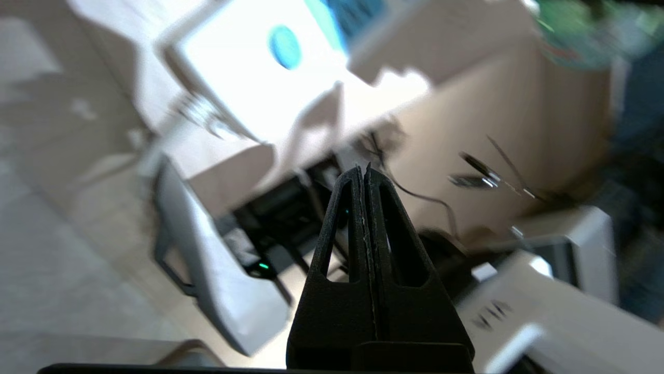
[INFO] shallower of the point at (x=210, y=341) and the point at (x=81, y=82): point at (x=81, y=82)
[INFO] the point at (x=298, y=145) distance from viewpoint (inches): 8.5
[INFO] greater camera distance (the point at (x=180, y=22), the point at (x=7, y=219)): point at (x=7, y=219)
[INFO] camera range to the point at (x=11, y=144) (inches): 27.4
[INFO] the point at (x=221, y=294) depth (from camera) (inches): 32.2
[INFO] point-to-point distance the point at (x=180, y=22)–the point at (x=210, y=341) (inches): 46.4
